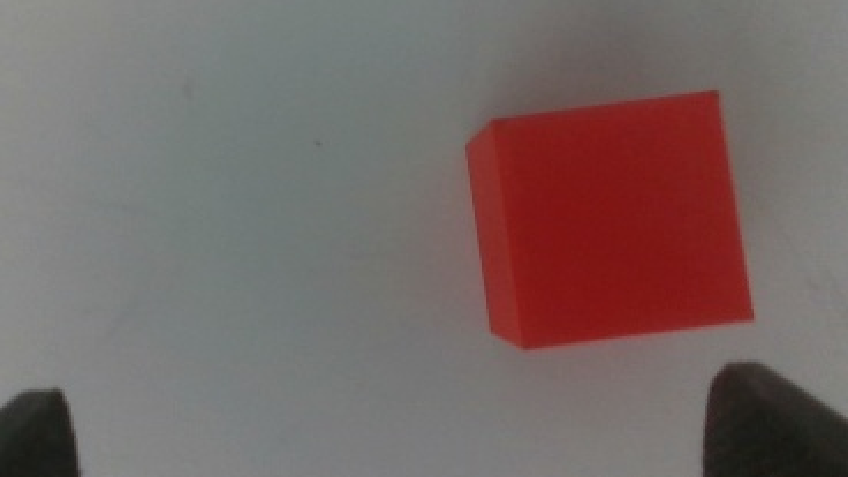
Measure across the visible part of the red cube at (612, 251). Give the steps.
Actual size ≈ 4.9 cm
Opposite edges: (593, 106), (623, 335)
Size in pixels = √((623 − 593)² + (335 − 106)²) = 231 px
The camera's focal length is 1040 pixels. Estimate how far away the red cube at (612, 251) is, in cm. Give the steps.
Distance from the camera = focal length × actual size / size in pixels = 1040 × 4.9 / 231 = 22.1 cm
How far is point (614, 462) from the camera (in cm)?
27.1
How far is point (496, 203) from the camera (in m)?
0.234
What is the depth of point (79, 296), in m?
0.270
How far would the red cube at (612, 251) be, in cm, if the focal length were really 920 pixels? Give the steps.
Distance from the camera = focal length × actual size / size in pixels = 920 × 4.9 / 231 = 19.5 cm
